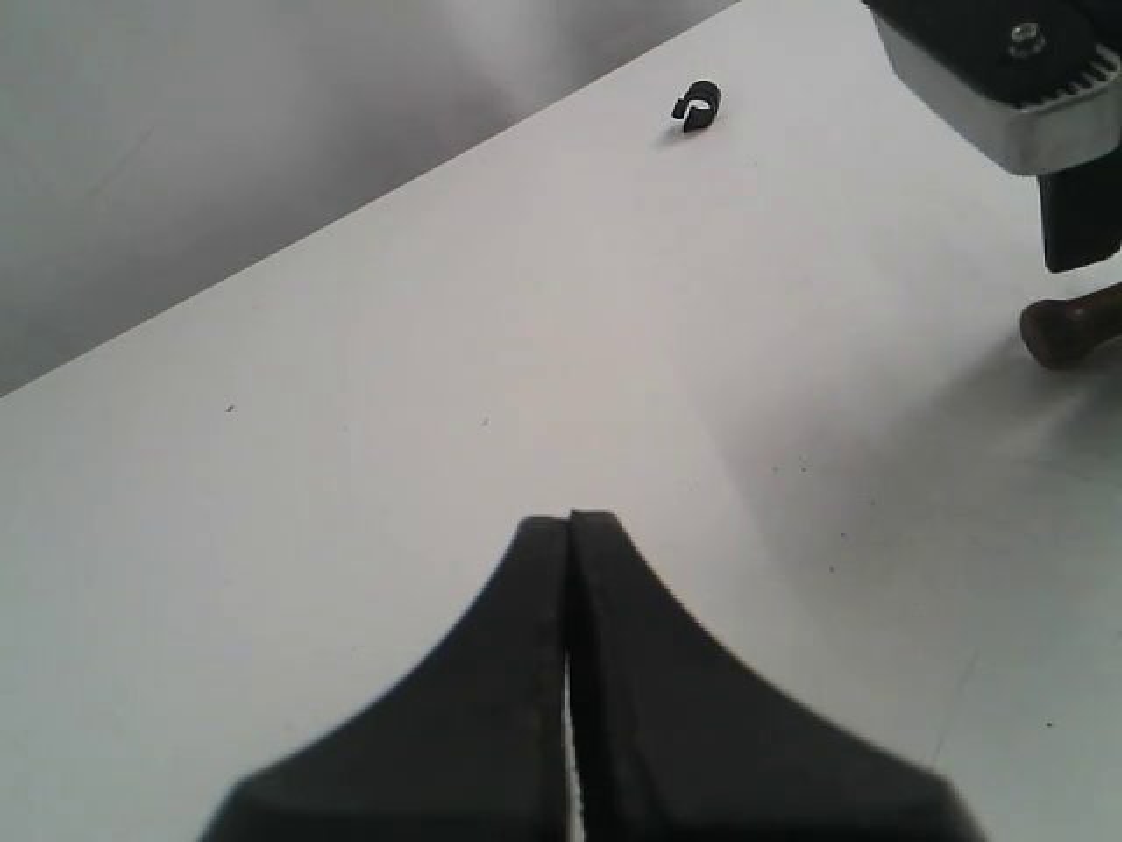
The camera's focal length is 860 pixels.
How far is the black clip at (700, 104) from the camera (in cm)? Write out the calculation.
Physical size ≈ 2.6 cm
Opposite edges: (686, 120), (718, 87)
Size in the image = √((718 − 686)² + (120 − 87)²) = 46 px
Distance = focal length × physical size ÷ size in the image = 860 × 2.6 ÷ 46 = 48.6 cm
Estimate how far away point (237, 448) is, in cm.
47.8
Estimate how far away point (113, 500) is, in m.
0.489
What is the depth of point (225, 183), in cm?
66.2
